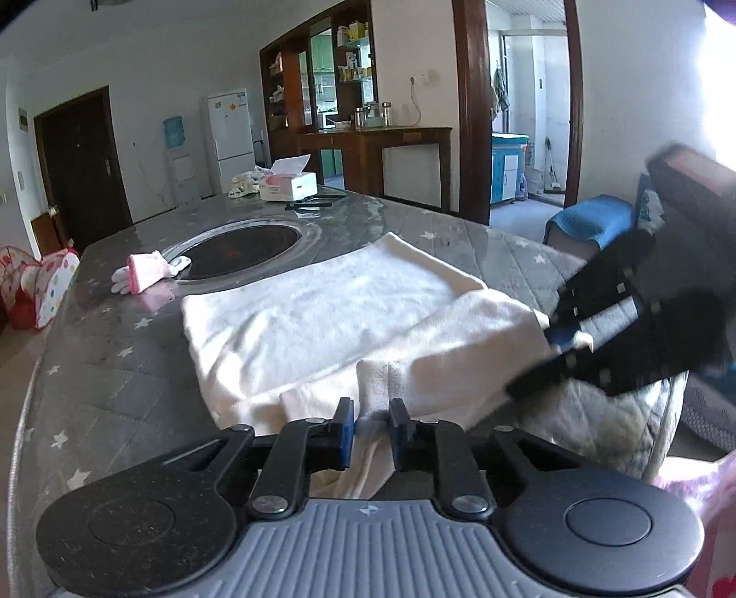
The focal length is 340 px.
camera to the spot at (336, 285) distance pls 36.8 cm
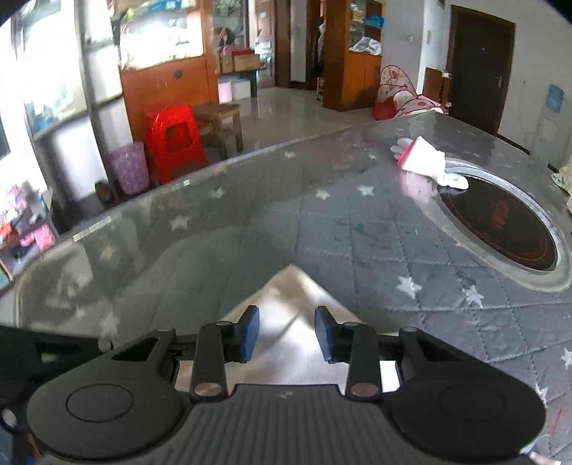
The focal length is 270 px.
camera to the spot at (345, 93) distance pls 285.2 cm
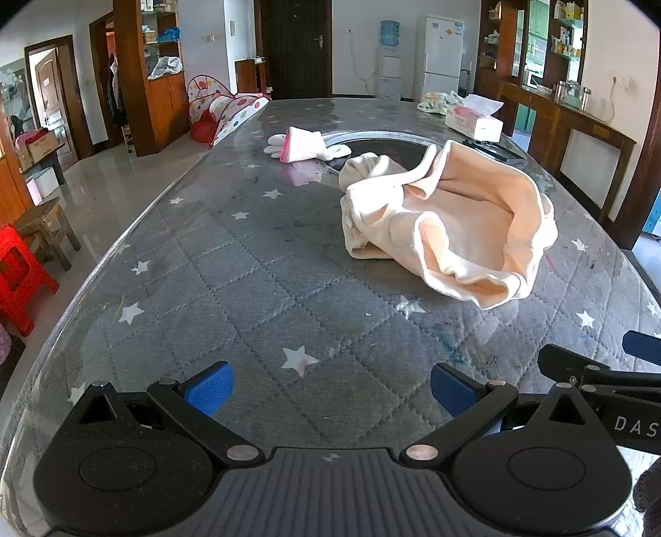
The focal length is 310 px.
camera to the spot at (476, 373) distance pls 19.0 cm
